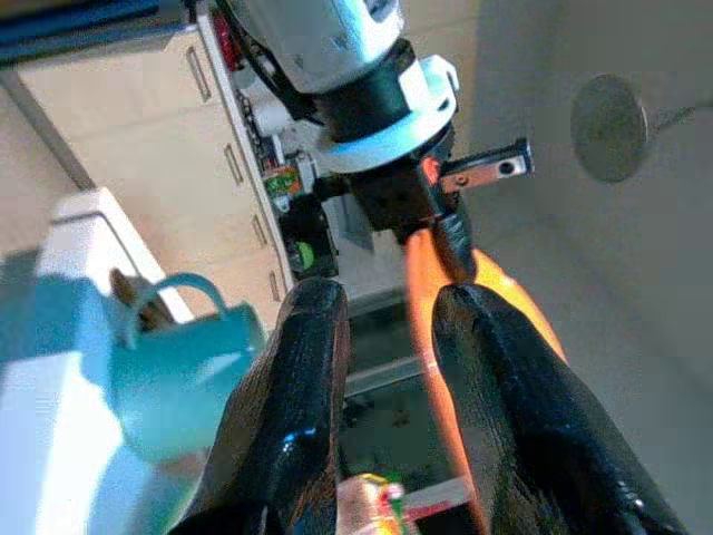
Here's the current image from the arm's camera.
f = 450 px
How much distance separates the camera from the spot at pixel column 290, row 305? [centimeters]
The depth is 8.5 centimeters.
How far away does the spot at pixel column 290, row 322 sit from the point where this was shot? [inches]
Around 3.0 inches.
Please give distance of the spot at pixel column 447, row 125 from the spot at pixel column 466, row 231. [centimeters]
Straight line: 6.4 centimeters.
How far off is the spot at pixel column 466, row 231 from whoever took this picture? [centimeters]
That's 24.3 centimeters.
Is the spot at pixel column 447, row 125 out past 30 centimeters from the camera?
No.
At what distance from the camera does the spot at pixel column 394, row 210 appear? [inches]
Depth: 8.7 inches.
